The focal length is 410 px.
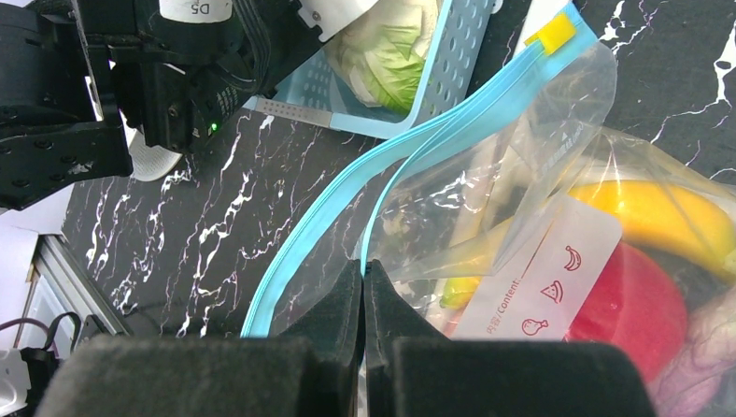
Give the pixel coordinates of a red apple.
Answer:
[636,309]

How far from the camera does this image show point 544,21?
0.269 m

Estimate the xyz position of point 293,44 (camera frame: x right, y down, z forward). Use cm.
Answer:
(-5.0, -11.1, 27.4)

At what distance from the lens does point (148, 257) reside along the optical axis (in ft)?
1.775

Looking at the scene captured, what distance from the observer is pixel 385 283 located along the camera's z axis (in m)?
0.115

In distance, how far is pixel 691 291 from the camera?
218 millimetres

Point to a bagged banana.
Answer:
[664, 221]

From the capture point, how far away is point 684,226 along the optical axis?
0.710 ft

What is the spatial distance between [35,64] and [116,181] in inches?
19.01

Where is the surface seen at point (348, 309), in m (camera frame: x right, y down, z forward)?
(-0.005, 0.024, 0.096)

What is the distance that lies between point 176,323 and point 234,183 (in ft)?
0.634

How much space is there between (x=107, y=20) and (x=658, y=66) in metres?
0.304

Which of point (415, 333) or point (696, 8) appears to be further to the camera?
point (696, 8)

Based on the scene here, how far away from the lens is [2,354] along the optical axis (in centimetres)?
42.2

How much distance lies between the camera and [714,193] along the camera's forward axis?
224 millimetres

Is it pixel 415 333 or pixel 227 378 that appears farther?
pixel 415 333

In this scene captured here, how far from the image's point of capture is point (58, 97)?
177 millimetres

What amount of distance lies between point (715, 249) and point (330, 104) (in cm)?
30.5

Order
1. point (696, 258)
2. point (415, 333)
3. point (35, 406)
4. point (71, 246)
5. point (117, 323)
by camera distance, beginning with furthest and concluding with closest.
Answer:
1. point (71, 246)
2. point (117, 323)
3. point (35, 406)
4. point (696, 258)
5. point (415, 333)
